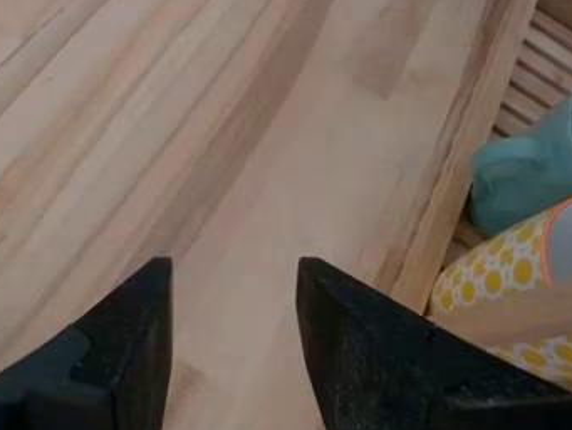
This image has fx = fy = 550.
- distance camera to the spot at (0, 0): 33.1 cm
- the spot at (109, 4) distance from viewpoint: 36.2 cm
- camera-nearest of the spot at (477, 326) and the spot at (338, 160): the spot at (477, 326)
- distance camera to the spot at (72, 41): 34.1 cm
- estimated depth of the spot at (4, 246): 28.1 cm
